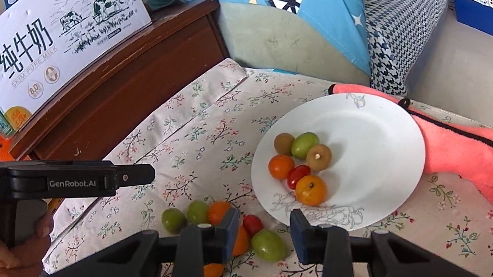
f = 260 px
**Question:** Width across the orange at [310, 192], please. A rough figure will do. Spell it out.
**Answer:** thirty-two millimetres

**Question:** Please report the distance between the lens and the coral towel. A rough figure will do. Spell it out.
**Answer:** one hundred ninety-nine millimetres

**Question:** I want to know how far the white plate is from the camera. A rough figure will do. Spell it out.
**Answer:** two hundred eighty-seven millimetres

